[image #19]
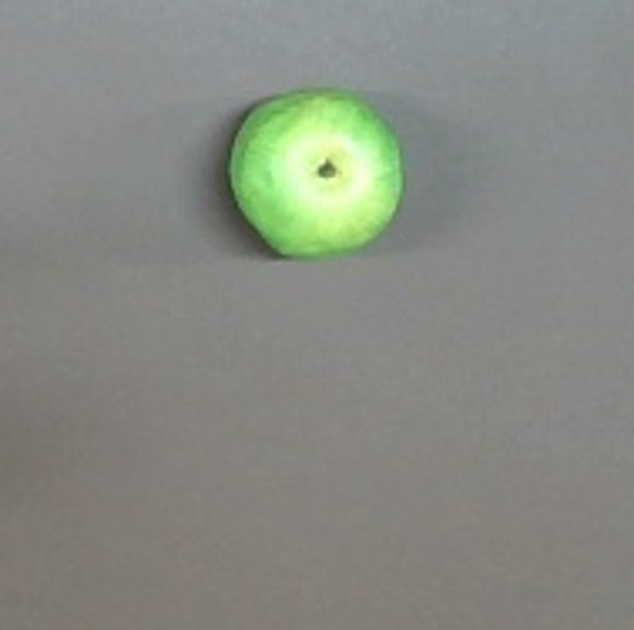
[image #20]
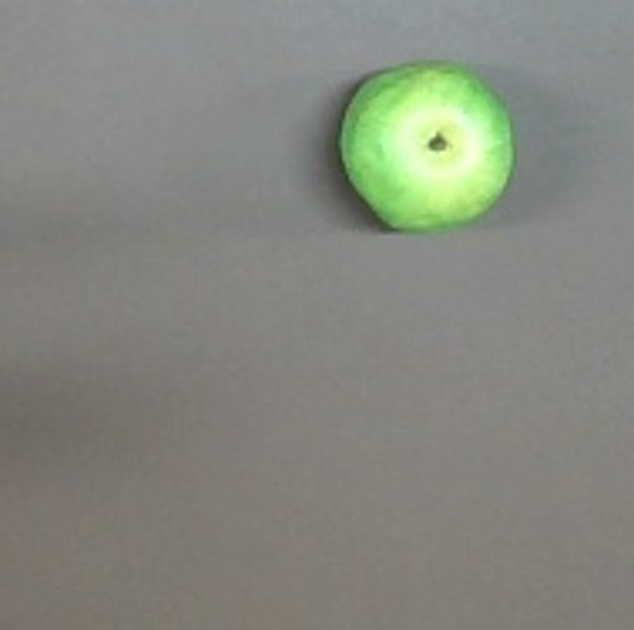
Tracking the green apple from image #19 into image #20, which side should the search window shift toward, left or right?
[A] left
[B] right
B
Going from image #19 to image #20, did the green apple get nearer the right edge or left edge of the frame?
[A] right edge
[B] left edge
A
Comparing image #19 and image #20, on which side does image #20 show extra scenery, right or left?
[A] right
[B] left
B
